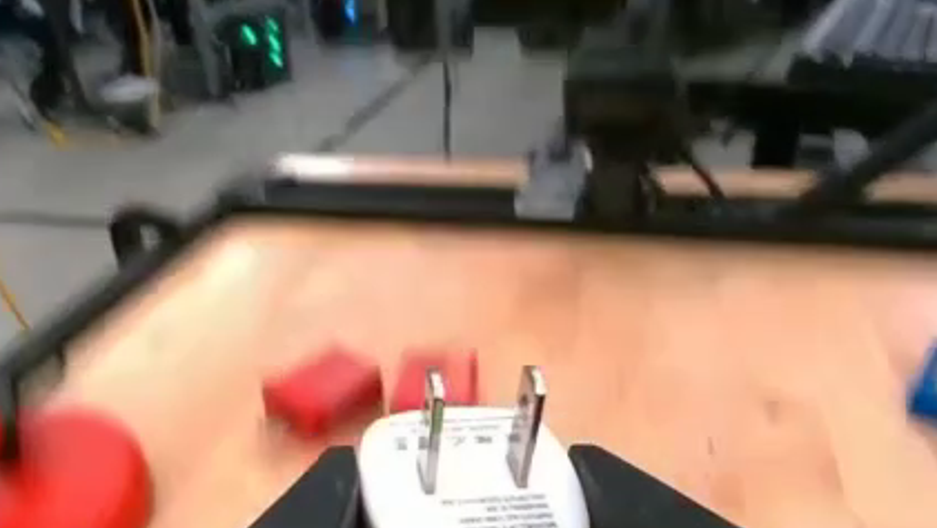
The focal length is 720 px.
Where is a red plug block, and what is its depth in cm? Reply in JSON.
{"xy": [328, 390], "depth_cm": 40.0}
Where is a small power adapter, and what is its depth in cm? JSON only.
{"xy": [470, 491], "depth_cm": 9.2}
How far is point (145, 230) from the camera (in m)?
0.652
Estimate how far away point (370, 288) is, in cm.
55.5
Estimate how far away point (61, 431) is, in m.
0.385
